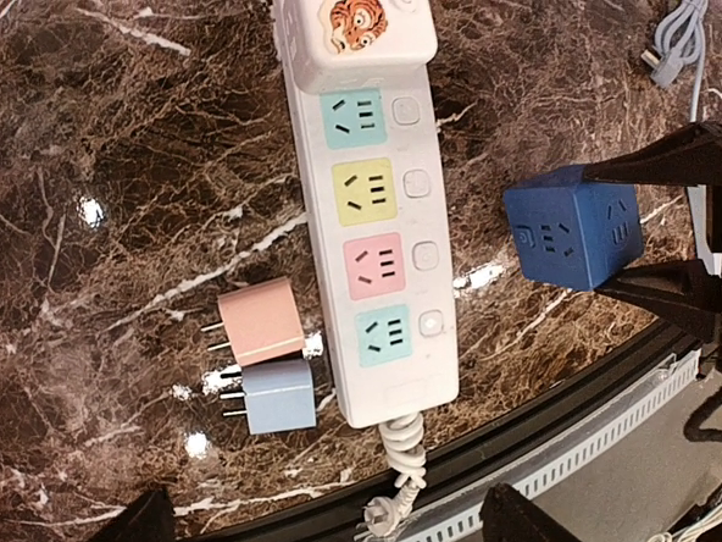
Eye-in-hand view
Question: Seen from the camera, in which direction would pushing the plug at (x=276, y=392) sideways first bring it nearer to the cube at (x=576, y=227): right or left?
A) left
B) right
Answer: B

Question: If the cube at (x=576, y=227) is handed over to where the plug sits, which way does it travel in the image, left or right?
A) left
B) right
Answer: A

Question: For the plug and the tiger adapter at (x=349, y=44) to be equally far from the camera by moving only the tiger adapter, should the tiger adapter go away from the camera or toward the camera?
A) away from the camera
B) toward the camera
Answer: A

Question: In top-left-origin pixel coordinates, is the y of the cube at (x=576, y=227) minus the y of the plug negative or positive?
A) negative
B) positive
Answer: A

